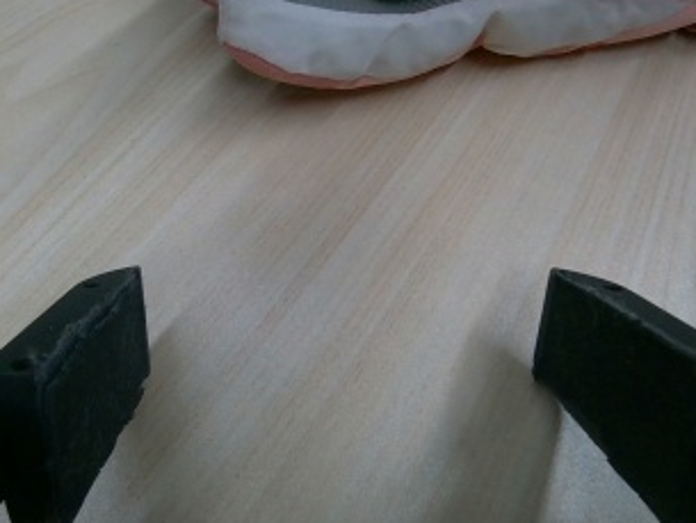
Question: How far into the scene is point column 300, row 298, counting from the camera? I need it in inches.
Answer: Looks like 4.3 in.

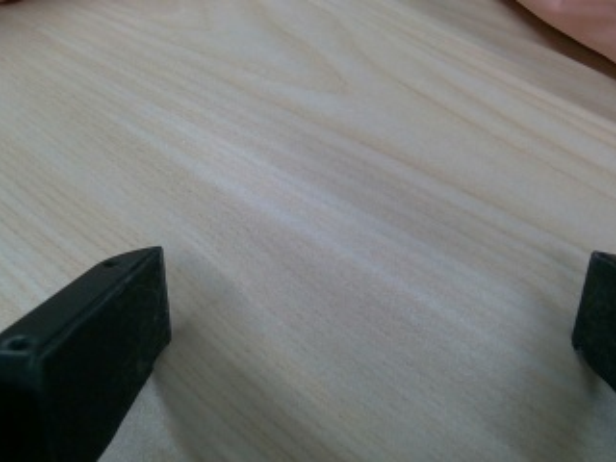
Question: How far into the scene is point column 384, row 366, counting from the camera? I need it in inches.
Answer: Looks like 3.7 in.

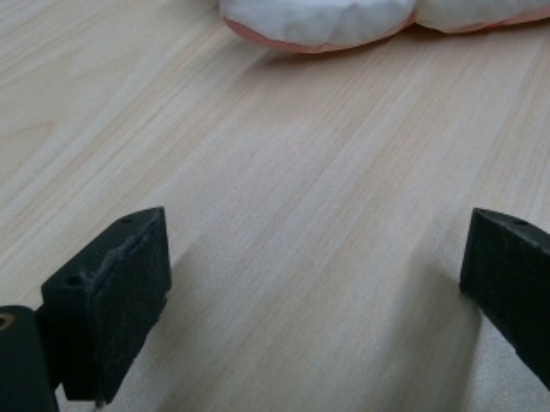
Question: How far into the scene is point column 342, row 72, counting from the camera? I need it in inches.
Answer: Looks like 5.5 in.

